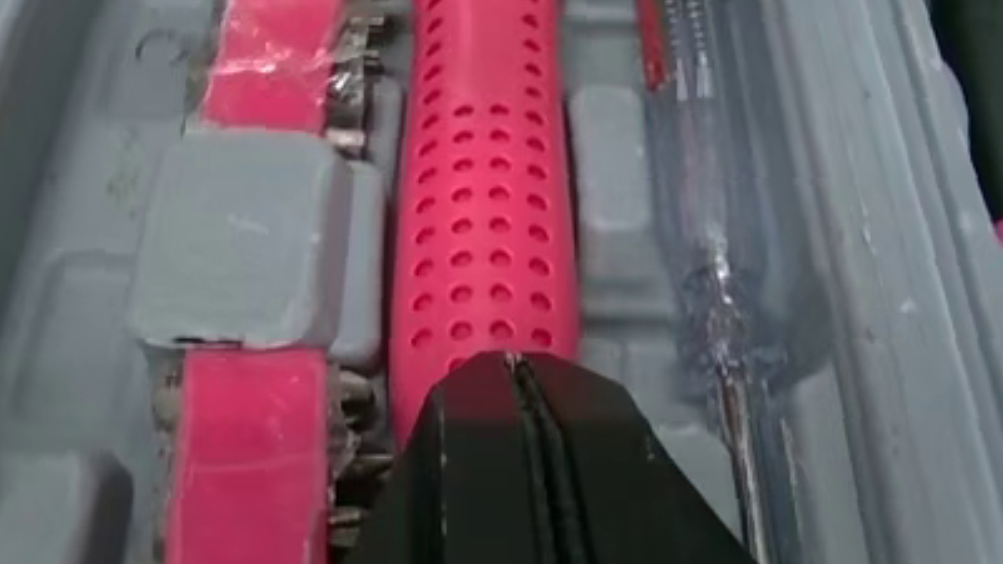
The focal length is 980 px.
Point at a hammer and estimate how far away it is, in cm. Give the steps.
Pixel: (482, 124)
Endpoints: (402, 164), (567, 164)
Apparent span = 567 - 402 = 165 px
Actual span ~ 2.1 cm
Distance = focal length * actual span / apparent span = 980 * 2.1 / 165 = 12.5 cm
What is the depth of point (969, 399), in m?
0.105
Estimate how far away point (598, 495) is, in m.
0.070
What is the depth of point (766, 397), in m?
0.111
